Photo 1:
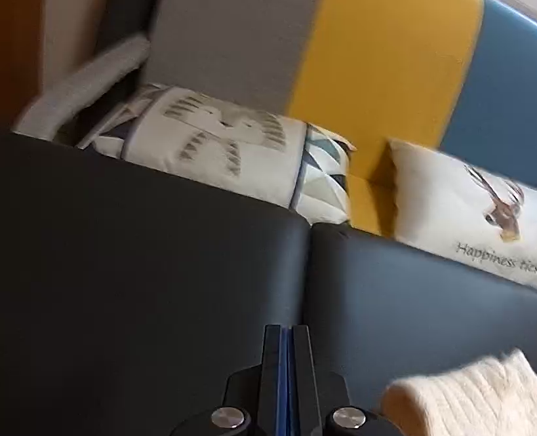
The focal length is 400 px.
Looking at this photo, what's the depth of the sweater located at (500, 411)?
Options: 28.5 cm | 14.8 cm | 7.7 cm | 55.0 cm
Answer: 28.5 cm
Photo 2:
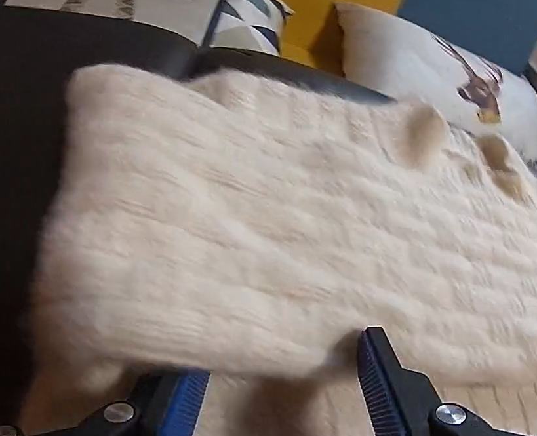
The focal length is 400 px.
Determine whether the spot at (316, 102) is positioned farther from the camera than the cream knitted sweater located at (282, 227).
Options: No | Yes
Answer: Yes
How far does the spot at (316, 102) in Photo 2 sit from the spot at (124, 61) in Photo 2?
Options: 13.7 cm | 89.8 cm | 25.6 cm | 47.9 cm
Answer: 13.7 cm
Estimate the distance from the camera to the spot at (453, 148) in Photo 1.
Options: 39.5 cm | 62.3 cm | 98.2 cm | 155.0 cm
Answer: 98.2 cm
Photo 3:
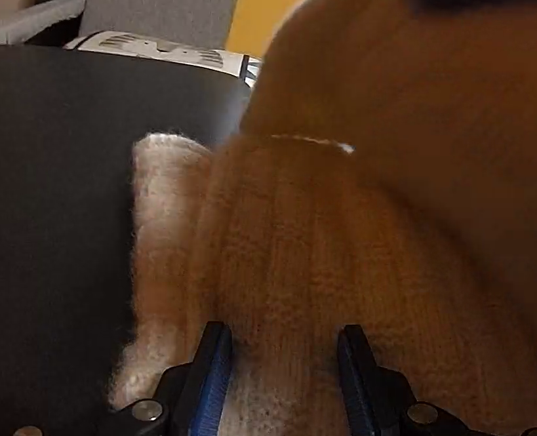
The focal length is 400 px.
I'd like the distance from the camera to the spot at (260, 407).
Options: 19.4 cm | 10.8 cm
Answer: 10.8 cm
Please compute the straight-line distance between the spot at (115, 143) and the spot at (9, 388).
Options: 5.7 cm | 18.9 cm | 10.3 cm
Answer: 18.9 cm
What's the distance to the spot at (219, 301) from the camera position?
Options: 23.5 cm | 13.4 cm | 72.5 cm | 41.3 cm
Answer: 13.4 cm
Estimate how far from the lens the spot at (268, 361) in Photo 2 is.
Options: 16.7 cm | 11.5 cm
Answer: 11.5 cm
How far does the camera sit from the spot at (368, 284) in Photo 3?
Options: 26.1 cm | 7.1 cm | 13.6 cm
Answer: 13.6 cm
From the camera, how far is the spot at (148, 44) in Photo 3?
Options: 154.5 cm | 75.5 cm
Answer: 75.5 cm
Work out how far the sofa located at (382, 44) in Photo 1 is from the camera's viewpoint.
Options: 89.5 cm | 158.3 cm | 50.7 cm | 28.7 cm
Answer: 89.5 cm
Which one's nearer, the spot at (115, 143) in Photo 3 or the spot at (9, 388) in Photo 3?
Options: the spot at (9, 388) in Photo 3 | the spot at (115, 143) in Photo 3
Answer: the spot at (9, 388) in Photo 3
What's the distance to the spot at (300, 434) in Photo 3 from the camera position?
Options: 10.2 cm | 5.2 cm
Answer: 10.2 cm
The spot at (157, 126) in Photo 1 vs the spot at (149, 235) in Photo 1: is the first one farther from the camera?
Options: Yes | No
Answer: Yes
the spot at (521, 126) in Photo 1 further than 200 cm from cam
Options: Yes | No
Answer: No
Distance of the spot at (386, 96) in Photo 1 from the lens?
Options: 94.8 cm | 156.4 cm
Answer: 94.8 cm
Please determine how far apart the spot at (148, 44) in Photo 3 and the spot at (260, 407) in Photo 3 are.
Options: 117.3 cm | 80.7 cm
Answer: 80.7 cm
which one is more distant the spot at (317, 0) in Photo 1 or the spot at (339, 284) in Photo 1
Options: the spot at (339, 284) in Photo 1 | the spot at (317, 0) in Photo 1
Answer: the spot at (317, 0) in Photo 1
